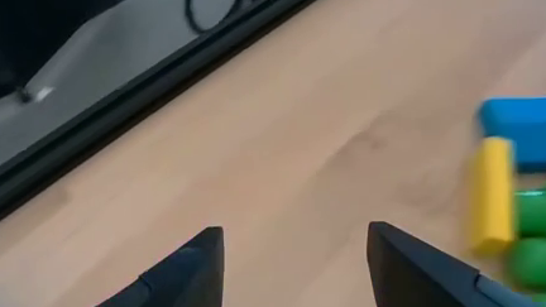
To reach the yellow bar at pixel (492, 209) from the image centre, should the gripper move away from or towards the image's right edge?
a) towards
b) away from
a

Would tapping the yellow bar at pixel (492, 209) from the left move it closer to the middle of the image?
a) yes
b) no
b

